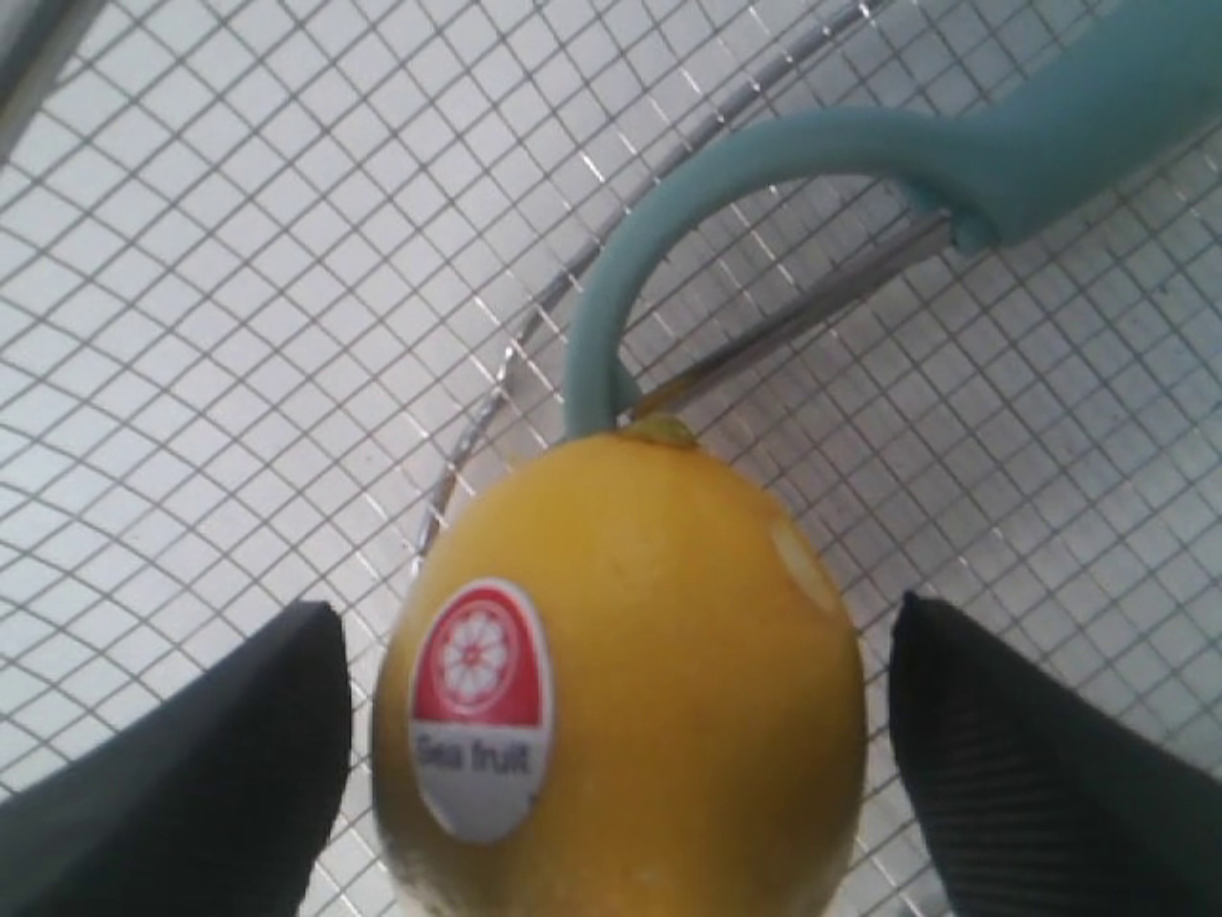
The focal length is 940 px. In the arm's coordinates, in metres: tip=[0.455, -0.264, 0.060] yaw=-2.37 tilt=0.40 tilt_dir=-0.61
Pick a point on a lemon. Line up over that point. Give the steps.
Lemon: pixel (621, 669)
Spot straight below the gripper: (620, 666)
Error right in the picture ≈ 0.001 m
Error up in the picture ≈ 0.007 m
Picture right, in the arm's axes = (cos(yaw), sin(yaw)) = (cos(-2.37), sin(-2.37)) = (-0.717, -0.697)
Picture up, in the arm's axes = (-sin(yaw), cos(yaw)) = (0.697, -0.717)
Move = error right · picture right + error up · picture up = 0.001 · (-0.717, -0.697) + 0.007 · (0.697, -0.717) = (0.004, -0.006) m
New position = tip + move = (0.455, -0.264) + (0.004, -0.006) = (0.459, -0.270) m
Length of the move = √(0.004² + (-0.006)²) = 0.007 m
Lined up before moving (within 0.02 m)? 0.007 < 0.02, so yes
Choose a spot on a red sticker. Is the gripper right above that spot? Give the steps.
Red sticker: pixel (480, 698)
Spot straight below the gripper: (620, 666)
Error right in the picture ≈ -0.011 m
Error up in the picture ≈ 0.004 m
Picture right, in the arm's axes = (cos(yaw), sin(yaw)) = (cos(-2.37), sin(-2.37)) = (-0.717, -0.697)
Picture up, in the arm's axes = (-sin(yaw), cos(yaw)) = (0.697, -0.717)
Move = error right · picture right + error up · picture up = -0.011 · (-0.717, -0.697) + 0.004 · (0.697, -0.717) = (0.011, 0.005) m
New position = tip + move = (0.455, -0.264) + (0.011, 0.005) = (0.466, -0.259) m
Length of the move = √(0.011² + 0.005²) = 0.012 m
Lined up (within 0.02 m)? 0.012 < 0.02, so yes
